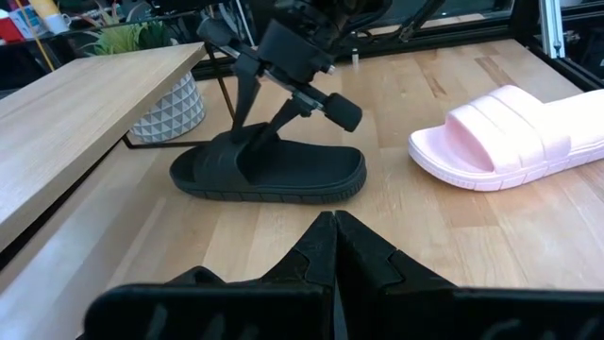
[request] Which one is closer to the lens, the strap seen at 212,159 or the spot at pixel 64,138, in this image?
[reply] The spot at pixel 64,138
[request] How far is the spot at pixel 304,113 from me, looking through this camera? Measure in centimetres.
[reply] 32.0 cm
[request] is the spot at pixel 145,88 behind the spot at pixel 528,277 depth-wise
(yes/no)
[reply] Yes
